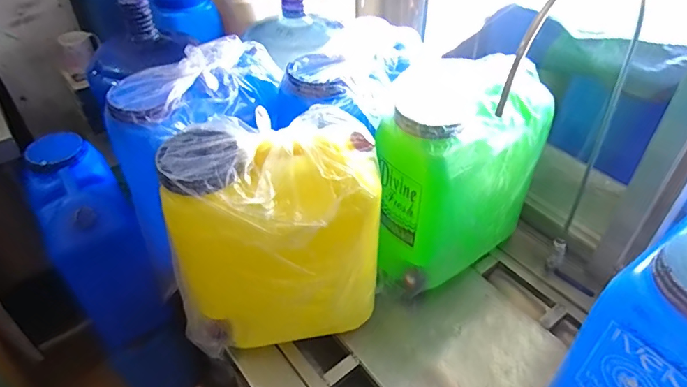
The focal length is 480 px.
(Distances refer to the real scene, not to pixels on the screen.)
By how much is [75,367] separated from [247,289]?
914 mm

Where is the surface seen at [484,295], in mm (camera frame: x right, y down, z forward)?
(303, 219, 1027)

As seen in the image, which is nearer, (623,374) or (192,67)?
(623,374)

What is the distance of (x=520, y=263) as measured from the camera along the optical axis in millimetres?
1117

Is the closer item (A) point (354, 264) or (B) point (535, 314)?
(A) point (354, 264)

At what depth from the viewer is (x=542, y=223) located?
1131 mm

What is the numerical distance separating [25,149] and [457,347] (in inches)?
42.13

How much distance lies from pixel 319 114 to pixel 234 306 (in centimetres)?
36.2

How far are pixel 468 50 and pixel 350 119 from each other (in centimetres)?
66.8

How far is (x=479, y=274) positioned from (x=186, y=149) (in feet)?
2.274

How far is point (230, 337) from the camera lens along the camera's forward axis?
933 mm

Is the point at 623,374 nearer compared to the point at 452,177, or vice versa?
the point at 623,374

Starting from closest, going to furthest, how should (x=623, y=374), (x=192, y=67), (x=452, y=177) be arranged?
1. (x=623, y=374)
2. (x=452, y=177)
3. (x=192, y=67)

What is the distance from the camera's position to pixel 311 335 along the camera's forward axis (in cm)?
91.5

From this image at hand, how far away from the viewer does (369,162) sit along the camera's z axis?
2.421ft

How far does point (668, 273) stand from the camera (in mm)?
528

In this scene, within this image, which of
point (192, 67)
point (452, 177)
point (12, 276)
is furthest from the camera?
point (12, 276)

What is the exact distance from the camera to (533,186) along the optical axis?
112.6cm

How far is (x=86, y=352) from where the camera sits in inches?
55.53

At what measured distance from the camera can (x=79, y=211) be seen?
3.099ft

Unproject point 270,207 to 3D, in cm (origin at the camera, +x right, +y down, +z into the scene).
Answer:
(-10.3, 2.0, 67.9)

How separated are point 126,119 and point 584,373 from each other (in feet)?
2.651

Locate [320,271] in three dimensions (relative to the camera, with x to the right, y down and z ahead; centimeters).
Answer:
(-3.8, 12.6, 77.7)
